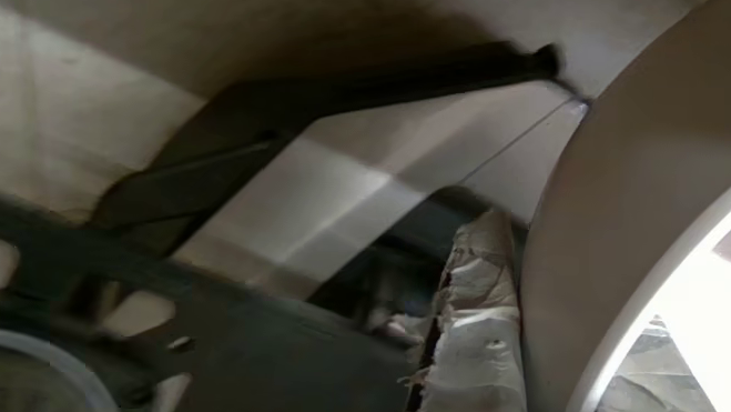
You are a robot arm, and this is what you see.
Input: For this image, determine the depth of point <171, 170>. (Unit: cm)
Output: Approx. 49.0 cm
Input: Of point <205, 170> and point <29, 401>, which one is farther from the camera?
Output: Point <205, 170>
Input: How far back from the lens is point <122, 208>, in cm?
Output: Approx. 50.7 cm
